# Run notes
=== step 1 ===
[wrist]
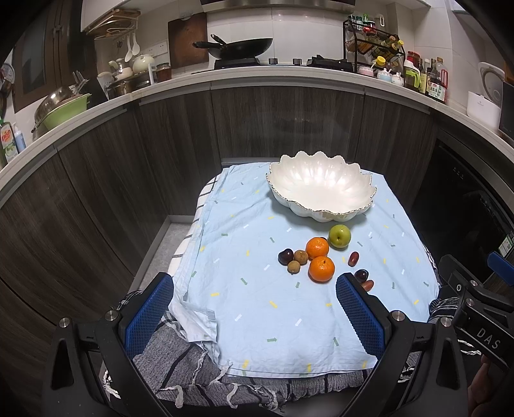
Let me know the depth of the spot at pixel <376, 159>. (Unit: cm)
73.4 cm
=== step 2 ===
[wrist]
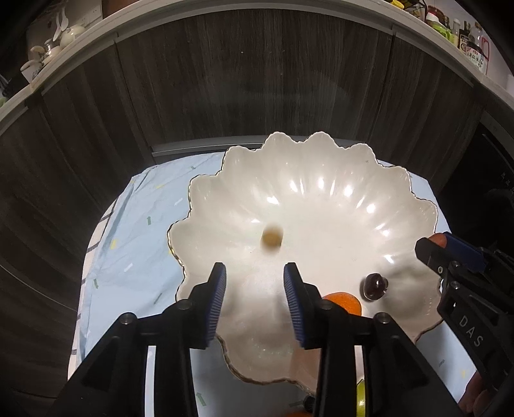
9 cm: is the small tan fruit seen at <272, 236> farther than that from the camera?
yep
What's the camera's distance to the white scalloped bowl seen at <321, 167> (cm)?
24.7 cm
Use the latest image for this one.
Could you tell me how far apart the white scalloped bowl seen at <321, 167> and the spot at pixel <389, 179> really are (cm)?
9.6 cm
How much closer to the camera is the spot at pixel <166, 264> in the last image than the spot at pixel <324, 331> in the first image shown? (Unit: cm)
5.0 cm
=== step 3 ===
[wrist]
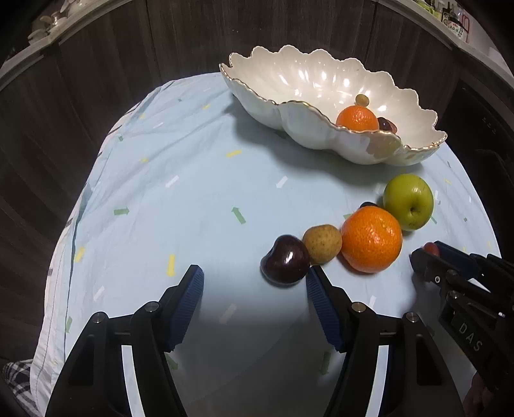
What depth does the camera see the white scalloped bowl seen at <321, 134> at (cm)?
13.0 cm
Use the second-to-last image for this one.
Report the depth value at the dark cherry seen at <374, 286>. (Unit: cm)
16.0 cm
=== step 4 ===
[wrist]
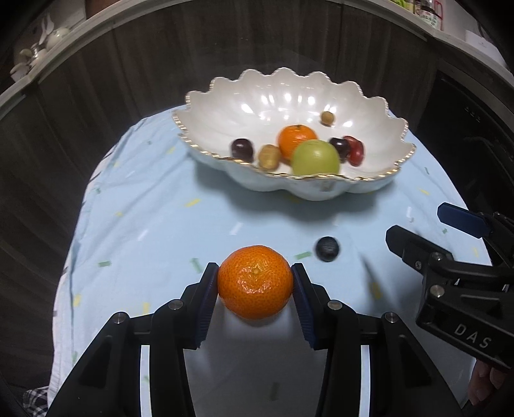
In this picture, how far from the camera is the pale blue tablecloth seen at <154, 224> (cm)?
18.1 cm
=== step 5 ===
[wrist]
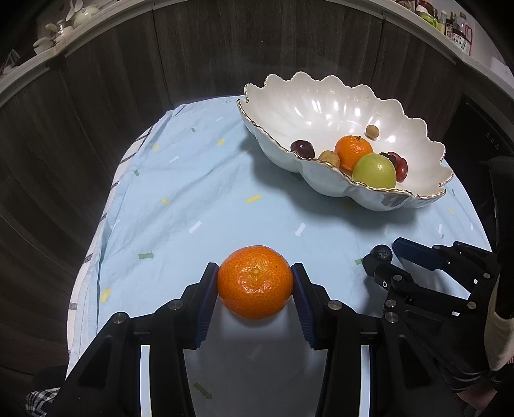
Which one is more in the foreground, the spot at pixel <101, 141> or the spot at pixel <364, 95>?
the spot at pixel <364, 95>
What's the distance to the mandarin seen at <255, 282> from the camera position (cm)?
9.8 cm
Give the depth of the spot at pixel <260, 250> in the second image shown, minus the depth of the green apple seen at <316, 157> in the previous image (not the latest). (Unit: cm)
5.7 cm
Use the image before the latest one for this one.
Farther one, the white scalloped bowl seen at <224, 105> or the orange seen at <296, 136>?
the white scalloped bowl
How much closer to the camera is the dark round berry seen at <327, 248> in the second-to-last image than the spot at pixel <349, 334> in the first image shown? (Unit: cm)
9.5 cm
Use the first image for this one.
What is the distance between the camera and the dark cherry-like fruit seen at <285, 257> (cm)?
35.8 cm
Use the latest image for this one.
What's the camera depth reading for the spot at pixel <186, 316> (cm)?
7.1 cm
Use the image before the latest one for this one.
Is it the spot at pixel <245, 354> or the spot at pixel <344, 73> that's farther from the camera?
the spot at pixel <344, 73>
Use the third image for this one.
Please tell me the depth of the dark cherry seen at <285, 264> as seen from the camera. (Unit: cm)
10.5 cm
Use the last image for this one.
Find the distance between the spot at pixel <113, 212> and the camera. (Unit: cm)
17.8 cm
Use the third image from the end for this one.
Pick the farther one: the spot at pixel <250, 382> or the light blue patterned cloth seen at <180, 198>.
the light blue patterned cloth seen at <180, 198>
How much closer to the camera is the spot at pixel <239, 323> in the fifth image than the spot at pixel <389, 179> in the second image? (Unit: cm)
8.1 cm
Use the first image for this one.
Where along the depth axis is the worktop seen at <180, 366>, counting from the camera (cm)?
18.6 cm
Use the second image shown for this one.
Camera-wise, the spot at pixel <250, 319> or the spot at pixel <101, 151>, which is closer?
the spot at pixel <250, 319>
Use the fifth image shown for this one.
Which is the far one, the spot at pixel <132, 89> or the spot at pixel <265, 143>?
the spot at pixel <132, 89>
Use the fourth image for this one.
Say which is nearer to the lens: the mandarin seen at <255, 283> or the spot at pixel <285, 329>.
the mandarin seen at <255, 283>
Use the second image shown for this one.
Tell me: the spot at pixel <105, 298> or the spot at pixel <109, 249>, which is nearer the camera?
the spot at pixel <105, 298>
